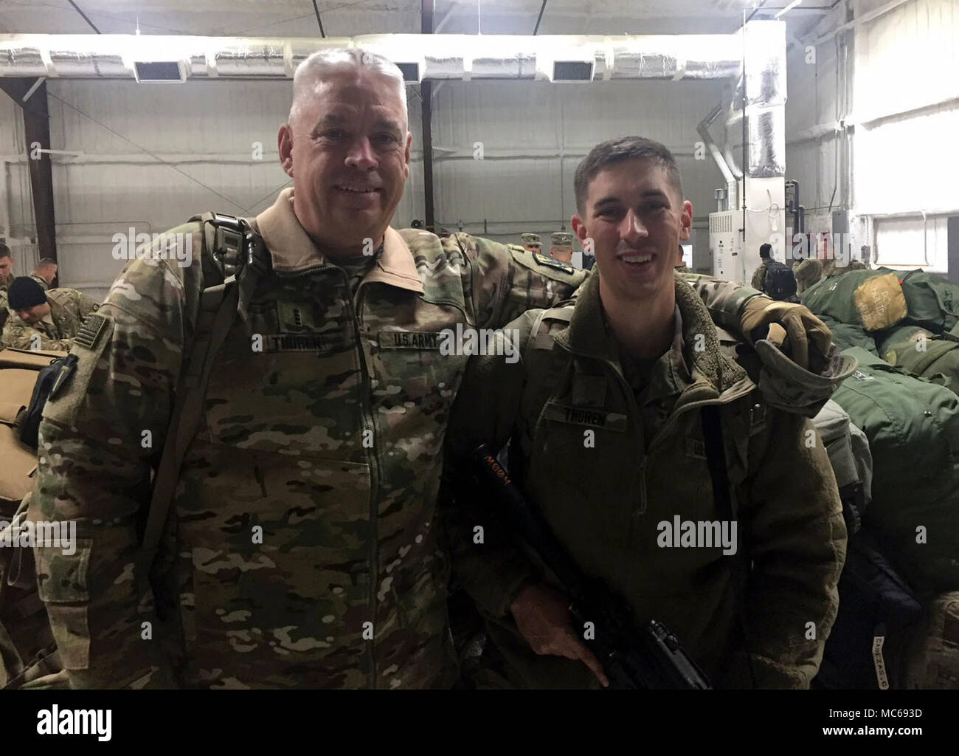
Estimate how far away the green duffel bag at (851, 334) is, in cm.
327.7
